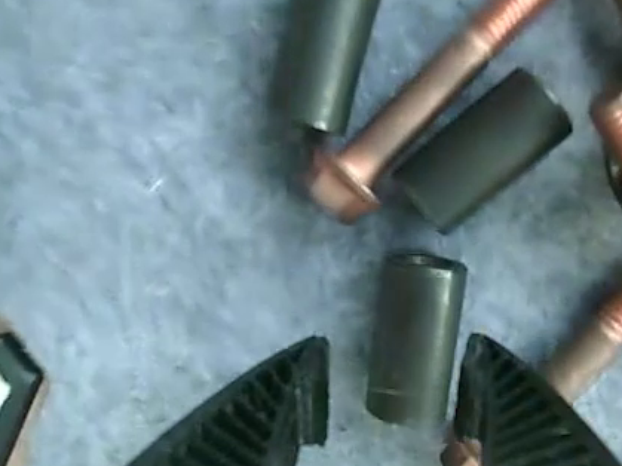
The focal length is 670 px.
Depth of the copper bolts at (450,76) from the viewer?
13.4 cm.

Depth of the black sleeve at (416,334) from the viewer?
13.7 cm.

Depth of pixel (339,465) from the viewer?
15.7 cm.

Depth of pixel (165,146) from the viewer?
15.3 cm.

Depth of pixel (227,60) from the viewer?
14.9 cm.

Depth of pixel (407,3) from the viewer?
14.2 cm.

